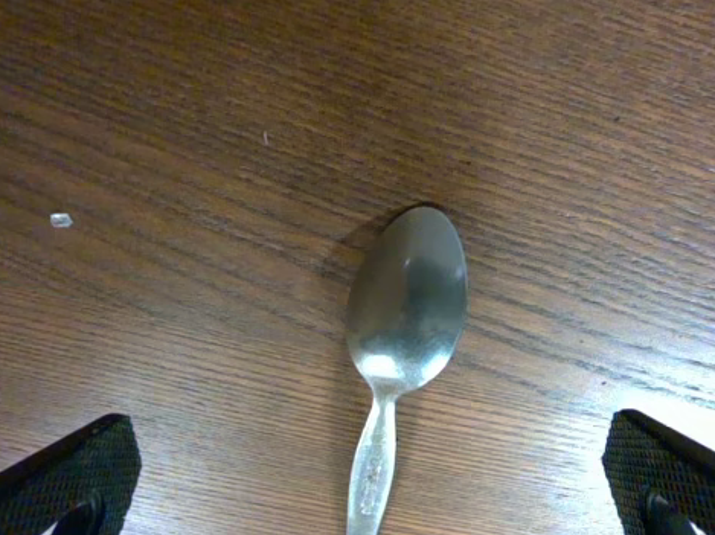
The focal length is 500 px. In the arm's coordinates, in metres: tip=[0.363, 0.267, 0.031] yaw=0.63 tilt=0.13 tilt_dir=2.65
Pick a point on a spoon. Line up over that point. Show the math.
Spoon: at (406, 308)
Spot straight below the gripper: (377, 369)
Offset right in the picture ≈ 0.006 m
Offset up in the picture ≈ 0.015 m
Picture right, in the arm's axes = (cos(yaw), sin(yaw)) = (cos(0.63), sin(0.63)) = (0.808, 0.589)
Picture up, in the arm's axes = (-sin(yaw), cos(yaw)) = (-0.589, 0.808)
Move = offset right · picture right + offset up · picture up = 0.006 · (0.808, 0.589) + 0.015 · (-0.589, 0.808) = (-0.004, 0.016) m
New position = tip + move = (0.363, 0.267) + (-0.004, 0.016) = (0.359, 0.283) m
Length of the move = √((-0.004)² + 0.016²) = 0.016 m
Lined up already (within 0.02 m)? 0.016 < 0.02, so yes
